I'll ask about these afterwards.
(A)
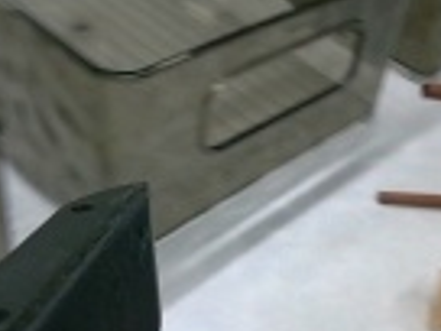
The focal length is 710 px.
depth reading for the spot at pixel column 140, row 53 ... 13.6 inches
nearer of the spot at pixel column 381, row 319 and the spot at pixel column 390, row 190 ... The spot at pixel column 381, row 319
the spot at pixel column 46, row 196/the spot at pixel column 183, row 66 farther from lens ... The spot at pixel column 46, row 196
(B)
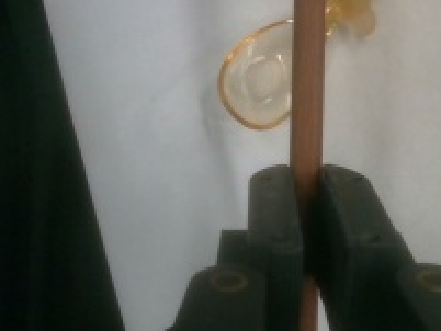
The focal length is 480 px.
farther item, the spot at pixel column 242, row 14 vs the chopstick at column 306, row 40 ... The spot at pixel column 242, row 14
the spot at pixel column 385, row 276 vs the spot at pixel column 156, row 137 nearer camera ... The spot at pixel column 385, row 276
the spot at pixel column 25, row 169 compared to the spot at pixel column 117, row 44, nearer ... The spot at pixel column 117, row 44
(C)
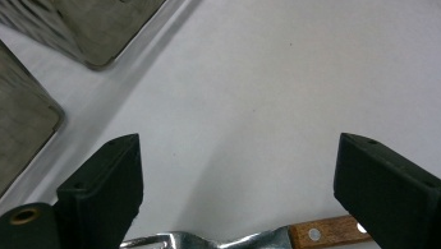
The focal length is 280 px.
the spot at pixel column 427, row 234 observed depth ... 2.5 inches
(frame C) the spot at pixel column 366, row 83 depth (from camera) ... 7.7 inches
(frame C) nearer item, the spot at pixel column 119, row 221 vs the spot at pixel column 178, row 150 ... The spot at pixel column 119, row 221
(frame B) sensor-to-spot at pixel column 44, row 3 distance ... 6.2 inches
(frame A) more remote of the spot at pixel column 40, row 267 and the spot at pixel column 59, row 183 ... The spot at pixel column 59, row 183
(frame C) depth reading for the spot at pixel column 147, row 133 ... 6.6 inches
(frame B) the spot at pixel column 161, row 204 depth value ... 6.3 inches
